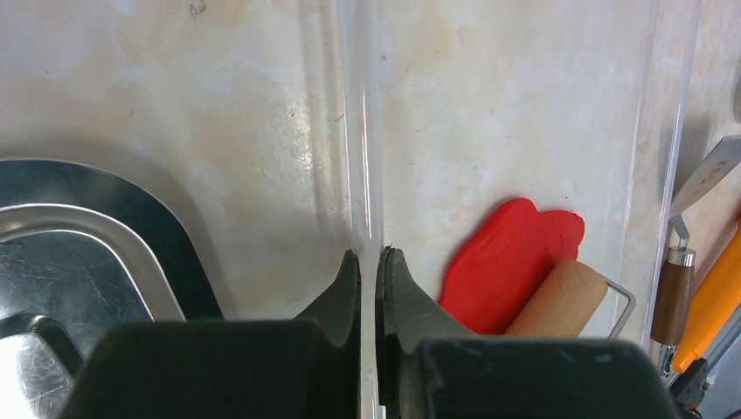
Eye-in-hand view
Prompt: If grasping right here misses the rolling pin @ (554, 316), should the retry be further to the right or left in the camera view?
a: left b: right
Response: b

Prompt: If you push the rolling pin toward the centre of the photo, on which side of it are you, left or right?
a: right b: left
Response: a

